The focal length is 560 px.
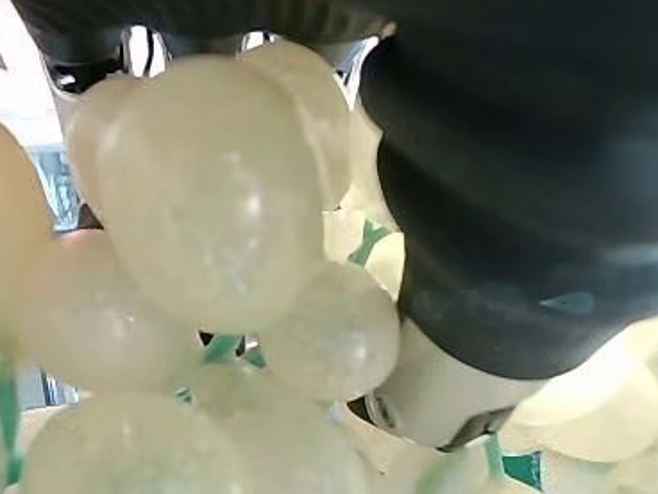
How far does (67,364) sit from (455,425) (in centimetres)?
6.0

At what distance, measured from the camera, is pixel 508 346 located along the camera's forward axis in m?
0.077

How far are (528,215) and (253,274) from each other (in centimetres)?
3.4

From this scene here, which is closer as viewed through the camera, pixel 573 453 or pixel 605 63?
pixel 605 63

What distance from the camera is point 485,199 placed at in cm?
6.7

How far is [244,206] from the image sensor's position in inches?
2.86

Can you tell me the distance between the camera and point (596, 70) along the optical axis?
54mm

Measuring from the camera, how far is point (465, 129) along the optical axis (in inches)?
2.50

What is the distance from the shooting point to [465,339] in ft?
0.255

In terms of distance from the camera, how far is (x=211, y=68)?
0.076 meters

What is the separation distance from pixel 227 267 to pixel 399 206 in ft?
0.079

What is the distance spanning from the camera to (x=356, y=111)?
0.296ft

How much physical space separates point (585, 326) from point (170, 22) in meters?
0.066

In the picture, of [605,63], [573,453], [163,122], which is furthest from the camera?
[573,453]

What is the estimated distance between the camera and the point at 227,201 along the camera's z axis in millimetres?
72

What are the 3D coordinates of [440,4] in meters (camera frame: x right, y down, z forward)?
(0.010, -0.021, 0.056)

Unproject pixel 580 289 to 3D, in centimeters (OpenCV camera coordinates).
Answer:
(2.9, 0.5, 7.0)

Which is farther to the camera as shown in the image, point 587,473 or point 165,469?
point 587,473

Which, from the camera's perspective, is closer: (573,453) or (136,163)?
(136,163)

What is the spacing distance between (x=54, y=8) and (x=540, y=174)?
6.6 cm

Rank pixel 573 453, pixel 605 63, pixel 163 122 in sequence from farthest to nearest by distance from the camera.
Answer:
pixel 573 453
pixel 163 122
pixel 605 63

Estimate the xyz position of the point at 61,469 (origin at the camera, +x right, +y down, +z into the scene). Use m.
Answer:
(-0.037, 0.031, 0.071)

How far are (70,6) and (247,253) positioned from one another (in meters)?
0.041
